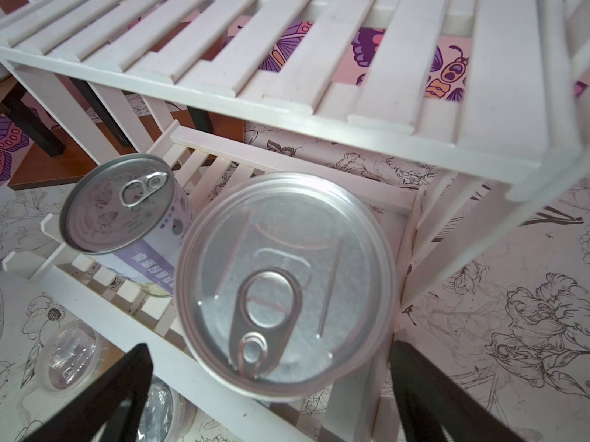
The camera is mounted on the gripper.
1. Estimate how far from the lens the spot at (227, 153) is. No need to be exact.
about 27 cm
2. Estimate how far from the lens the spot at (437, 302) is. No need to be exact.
about 32 cm
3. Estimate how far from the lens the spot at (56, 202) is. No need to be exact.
about 43 cm
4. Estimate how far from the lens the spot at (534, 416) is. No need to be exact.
about 27 cm
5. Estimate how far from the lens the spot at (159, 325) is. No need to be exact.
about 19 cm
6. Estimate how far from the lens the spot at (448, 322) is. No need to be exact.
about 31 cm
